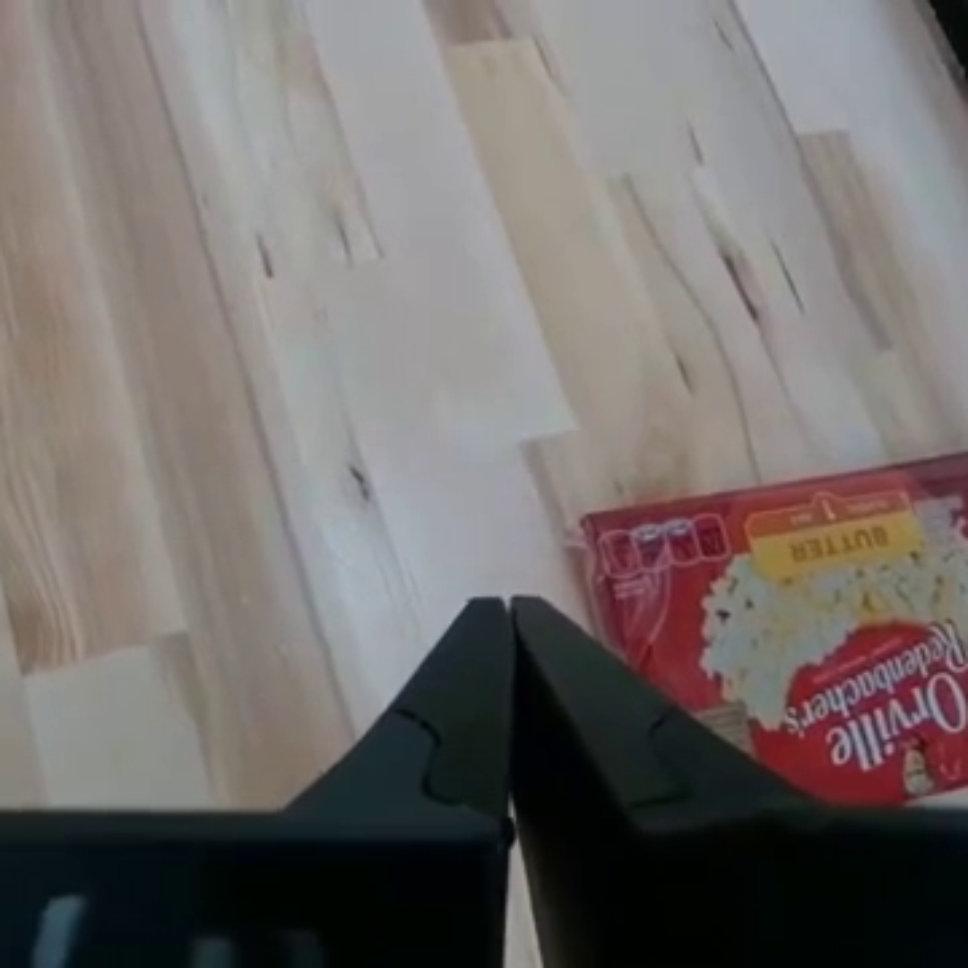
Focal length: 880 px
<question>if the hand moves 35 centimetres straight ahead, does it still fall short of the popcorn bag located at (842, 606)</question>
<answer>No</answer>
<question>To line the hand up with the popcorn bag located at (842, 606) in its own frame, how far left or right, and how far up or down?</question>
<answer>You'd move 12.1 centimetres right and 7.5 centimetres down.</answer>
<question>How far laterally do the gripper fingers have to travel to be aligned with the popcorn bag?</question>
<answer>Best guess: 12.1 centimetres right.</answer>
